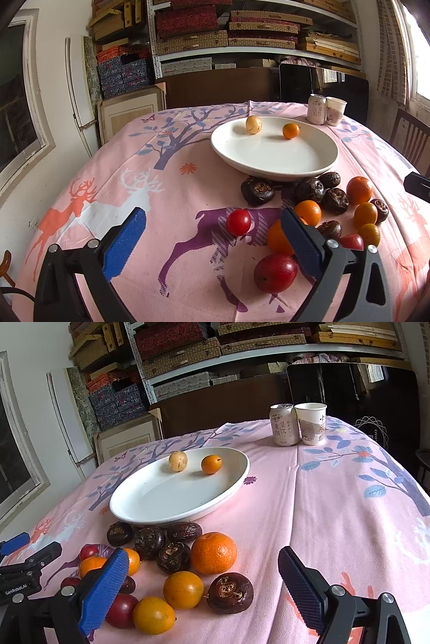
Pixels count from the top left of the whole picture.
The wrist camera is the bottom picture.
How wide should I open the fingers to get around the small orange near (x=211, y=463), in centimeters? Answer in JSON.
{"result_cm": 4.1}
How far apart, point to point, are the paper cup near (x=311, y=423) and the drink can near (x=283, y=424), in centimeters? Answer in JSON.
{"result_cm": 6.5}
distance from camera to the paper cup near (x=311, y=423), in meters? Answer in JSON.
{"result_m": 0.355}
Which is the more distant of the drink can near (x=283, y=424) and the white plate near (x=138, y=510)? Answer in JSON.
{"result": "drink can"}
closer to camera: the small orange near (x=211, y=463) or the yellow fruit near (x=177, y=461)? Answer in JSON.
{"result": "small orange"}
